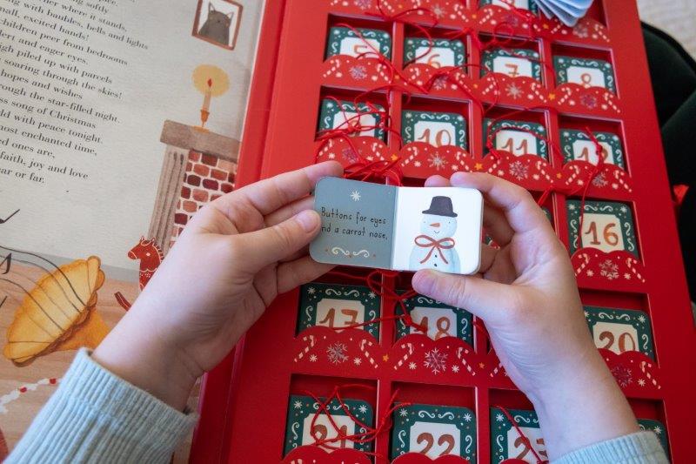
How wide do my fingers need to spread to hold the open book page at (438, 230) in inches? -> Something like 1.7 inches.
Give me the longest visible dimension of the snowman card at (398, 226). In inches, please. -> I'd guess 3.2 inches.
